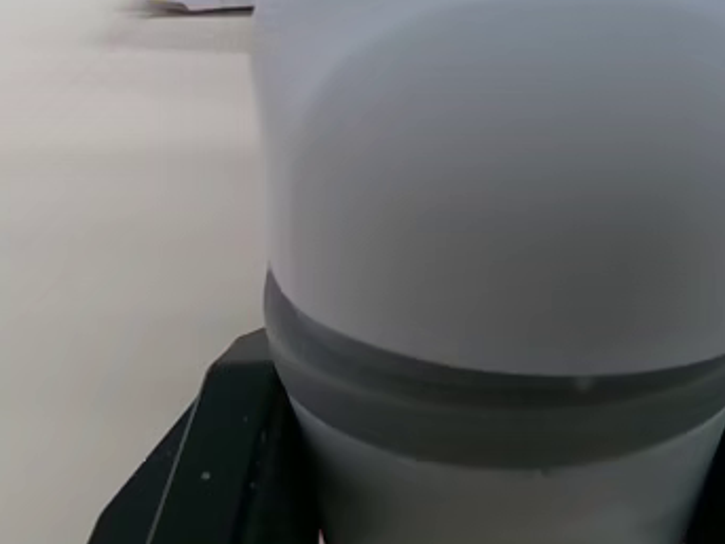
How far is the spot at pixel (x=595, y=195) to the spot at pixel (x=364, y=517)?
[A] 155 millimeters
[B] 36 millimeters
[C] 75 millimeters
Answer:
B
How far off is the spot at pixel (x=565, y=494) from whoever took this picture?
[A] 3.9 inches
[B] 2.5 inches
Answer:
B
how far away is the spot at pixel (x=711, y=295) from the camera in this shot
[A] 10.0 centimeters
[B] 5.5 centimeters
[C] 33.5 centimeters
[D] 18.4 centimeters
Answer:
B
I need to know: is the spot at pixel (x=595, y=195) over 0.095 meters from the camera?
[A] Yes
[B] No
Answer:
B
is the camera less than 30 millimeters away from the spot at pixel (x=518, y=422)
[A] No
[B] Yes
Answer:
A
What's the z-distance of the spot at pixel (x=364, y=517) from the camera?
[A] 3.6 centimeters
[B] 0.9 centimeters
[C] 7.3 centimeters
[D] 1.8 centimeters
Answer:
C
